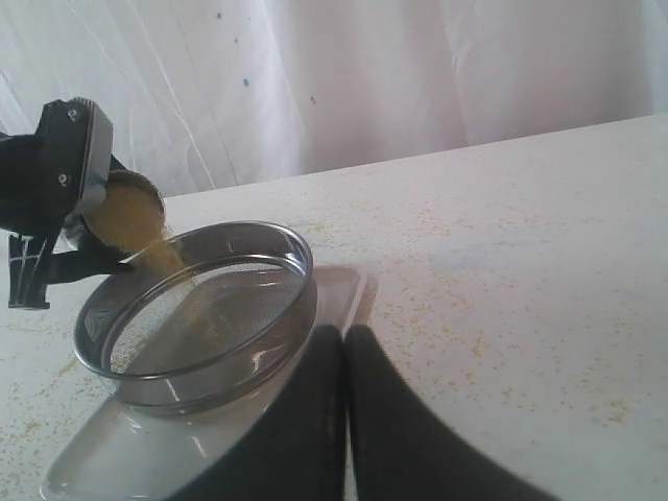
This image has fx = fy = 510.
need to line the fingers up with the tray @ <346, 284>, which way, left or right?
right
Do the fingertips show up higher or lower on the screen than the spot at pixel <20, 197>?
lower
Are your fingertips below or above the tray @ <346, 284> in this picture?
below
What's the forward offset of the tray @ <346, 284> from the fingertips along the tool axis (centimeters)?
34.3
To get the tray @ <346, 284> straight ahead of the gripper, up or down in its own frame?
down
